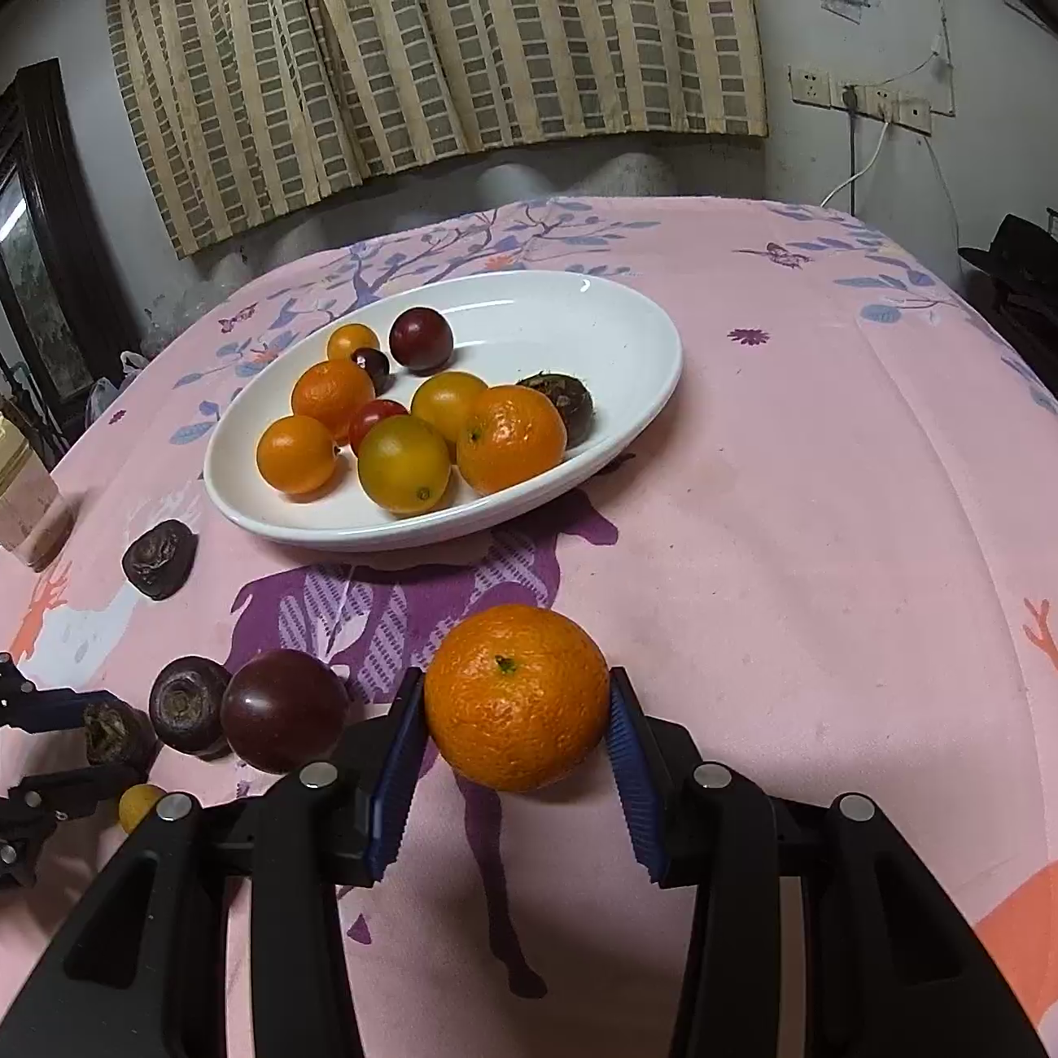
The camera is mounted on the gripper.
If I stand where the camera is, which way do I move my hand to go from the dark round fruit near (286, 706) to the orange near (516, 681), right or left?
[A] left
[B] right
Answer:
B
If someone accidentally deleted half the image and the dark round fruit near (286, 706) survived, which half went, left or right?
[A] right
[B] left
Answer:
A
